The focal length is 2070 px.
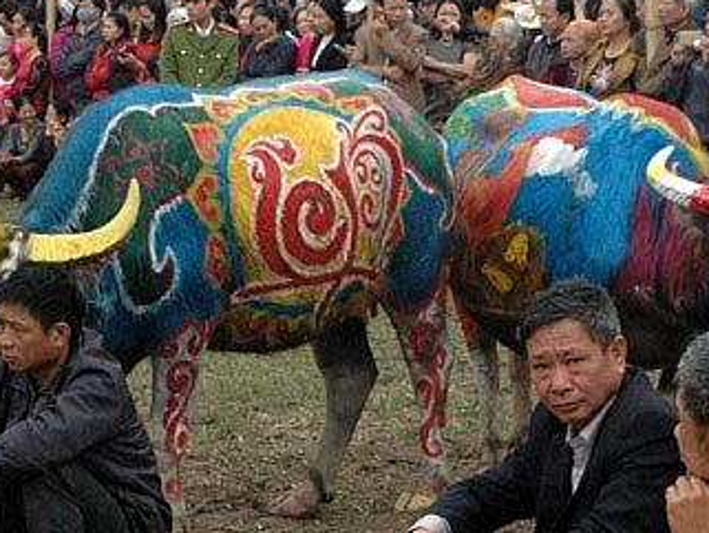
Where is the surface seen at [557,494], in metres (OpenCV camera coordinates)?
(0.49, 0.55, 5.06)

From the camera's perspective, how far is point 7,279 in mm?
6313

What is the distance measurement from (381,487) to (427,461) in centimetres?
35

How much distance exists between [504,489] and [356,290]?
9.13 ft

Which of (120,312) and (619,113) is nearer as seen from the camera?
(120,312)

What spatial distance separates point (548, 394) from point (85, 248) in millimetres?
2434

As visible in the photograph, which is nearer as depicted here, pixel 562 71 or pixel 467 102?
pixel 467 102

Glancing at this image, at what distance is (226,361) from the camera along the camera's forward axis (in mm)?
11019

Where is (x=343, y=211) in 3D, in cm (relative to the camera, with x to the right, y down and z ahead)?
(-4, -20, 767)

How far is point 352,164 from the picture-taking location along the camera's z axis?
7752mm

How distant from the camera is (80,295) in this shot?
639 centimetres

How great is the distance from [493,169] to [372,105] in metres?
0.67

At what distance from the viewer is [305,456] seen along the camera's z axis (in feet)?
29.7

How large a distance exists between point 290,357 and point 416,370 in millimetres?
3107

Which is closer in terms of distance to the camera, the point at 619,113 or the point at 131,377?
the point at 619,113

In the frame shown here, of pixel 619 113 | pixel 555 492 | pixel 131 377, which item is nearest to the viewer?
pixel 555 492

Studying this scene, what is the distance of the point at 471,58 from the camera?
13.9 metres

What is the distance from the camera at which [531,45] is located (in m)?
14.1

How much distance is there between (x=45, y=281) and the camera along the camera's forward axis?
6125 millimetres

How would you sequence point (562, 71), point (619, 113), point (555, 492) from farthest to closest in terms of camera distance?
point (562, 71), point (619, 113), point (555, 492)

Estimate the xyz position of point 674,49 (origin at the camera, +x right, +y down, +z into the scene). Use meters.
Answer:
(1.93, -1.31, 12.72)

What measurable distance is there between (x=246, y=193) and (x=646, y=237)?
168 cm

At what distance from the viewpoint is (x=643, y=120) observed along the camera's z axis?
844 cm
